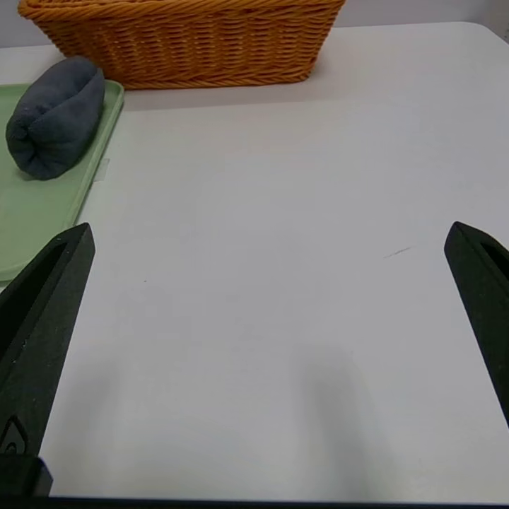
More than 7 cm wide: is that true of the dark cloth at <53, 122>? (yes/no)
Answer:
no
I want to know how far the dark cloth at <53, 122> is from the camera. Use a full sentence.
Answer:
The distance between the lens and the dark cloth at <53, 122> is 308 mm.
